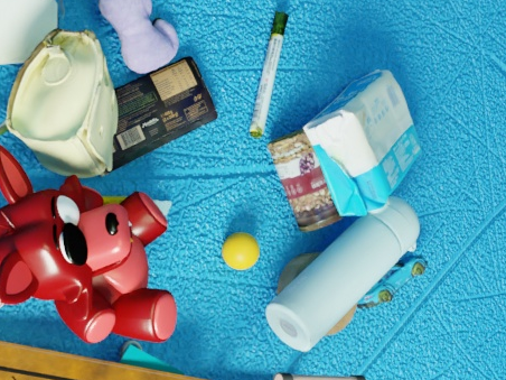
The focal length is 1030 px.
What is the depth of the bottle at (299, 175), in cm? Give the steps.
Edges: (284, 136), (322, 227)
Real size across the line of sight ≈ 11.0 cm
Size in the image = √((322 - 284)² + (227 - 136)²) = 99 px
Depth = focal length · real size / size in the image = 1030 · 11.0 / 99 = 114.4 cm
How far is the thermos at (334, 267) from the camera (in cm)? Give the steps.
Edges: (277, 336), (411, 206)
Real size across the line of sight ≈ 20.3 cm
Size in the image = √((411 - 277)² + (336 - 206)²) = 187 px
Depth = focal length · real size / size in the image = 1030 · 20.3 / 187 = 111.8 cm
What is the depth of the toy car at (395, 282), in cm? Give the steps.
Edges: (366, 308), (423, 257)
Real size across the line of sight ≈ 8.9 cm
Size in the image = √((423 - 366)² + (308 - 257)²) = 76 px
Depth = focal length · real size / size in the image = 1030 · 8.9 / 76 = 120.6 cm
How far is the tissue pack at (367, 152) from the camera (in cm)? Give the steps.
Edges: (338, 94), (385, 205)
Real size across the line of sight ≈ 13.4 cm
Size in the image = √((385 - 338)² + (205 - 94)²) = 121 px
Depth = focal length · real size / size in the image = 1030 · 13.4 / 121 = 114.1 cm
